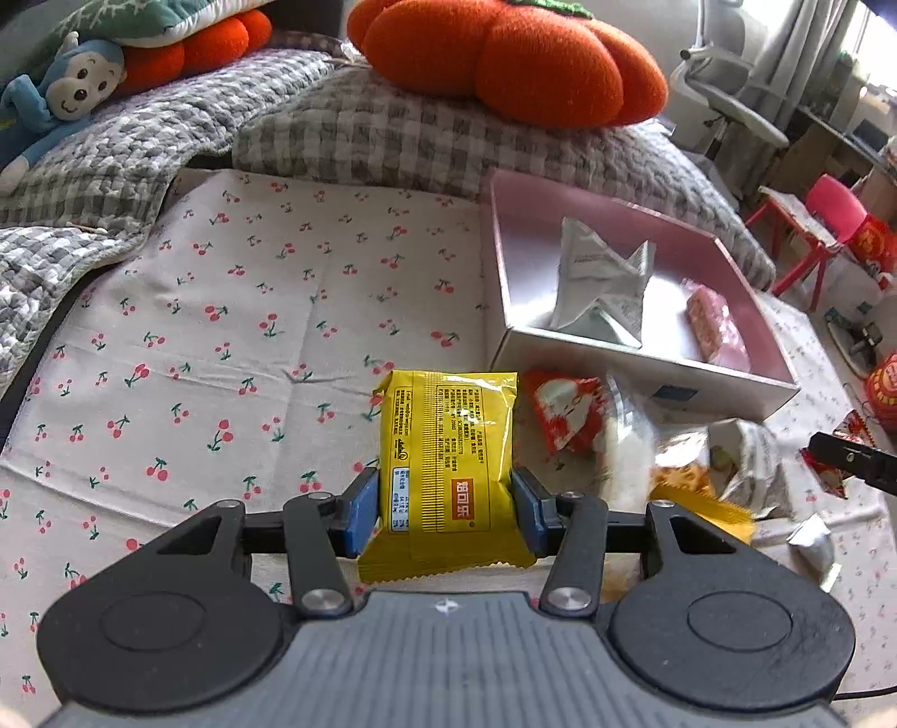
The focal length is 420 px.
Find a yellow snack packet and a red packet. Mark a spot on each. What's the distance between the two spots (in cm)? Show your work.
Yellow snack packet: pixel (447, 504), depth ~ 13.0 cm
Red packet: pixel (565, 402), depth ~ 20.6 cm
Difference in the image plane ~ 6.7 cm
Depth difference = 20.6 - 13.0 = 7.6 cm
Distance = sqrt(difference in the image plane**2 + depth difference**2) = sqrt(6.7**2 + 7.6**2) = 10.1 cm
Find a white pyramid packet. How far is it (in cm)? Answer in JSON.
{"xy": [599, 287], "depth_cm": 25.1}
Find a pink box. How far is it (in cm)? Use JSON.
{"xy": [525, 208], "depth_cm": 35.0}
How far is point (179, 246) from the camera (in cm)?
26.0
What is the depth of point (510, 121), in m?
0.345
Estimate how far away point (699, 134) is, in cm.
161.0
